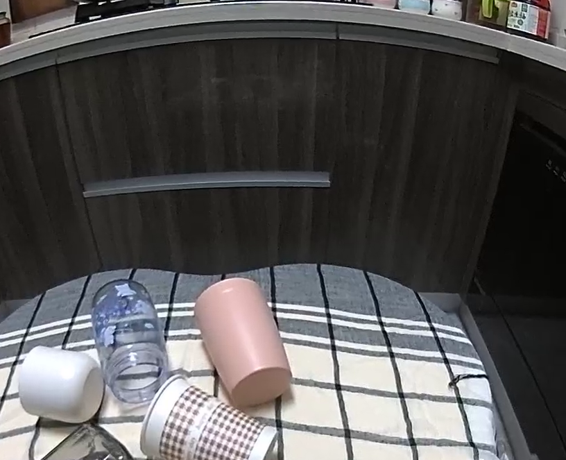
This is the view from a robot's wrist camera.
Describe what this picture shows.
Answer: Several cups and a clear bottle-like container lie on a cloth-covered surface in front of dark wood-grain kitchen cabinets with a countertop above.
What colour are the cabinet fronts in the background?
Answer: The cabinet fronts are dark brown, almost black.
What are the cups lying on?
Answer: A cloth with crossing lines
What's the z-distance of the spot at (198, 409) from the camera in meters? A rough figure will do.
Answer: 0.29
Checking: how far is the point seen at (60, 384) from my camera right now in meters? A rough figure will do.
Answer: 0.32
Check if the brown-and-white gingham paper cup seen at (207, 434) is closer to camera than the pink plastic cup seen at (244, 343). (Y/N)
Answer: Y
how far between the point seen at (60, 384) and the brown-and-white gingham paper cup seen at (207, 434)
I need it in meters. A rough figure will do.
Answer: 0.15
